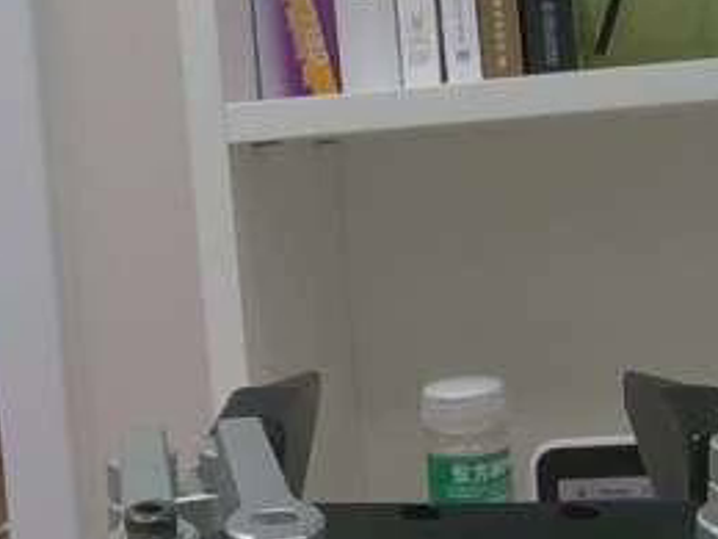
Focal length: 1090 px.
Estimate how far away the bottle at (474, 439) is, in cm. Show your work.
Physical size ≈ 3.6 cm
Edges: (428, 442), (505, 438)
Size in the image = √((505 − 428)² + (442 − 438)²) = 77 px
Depth = focal length × physical size ÷ size in the image = 1090 × 3.6 ÷ 77 = 51.0 cm
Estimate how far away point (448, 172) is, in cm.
72.5
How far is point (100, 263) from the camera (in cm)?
77.1
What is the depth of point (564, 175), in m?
0.715
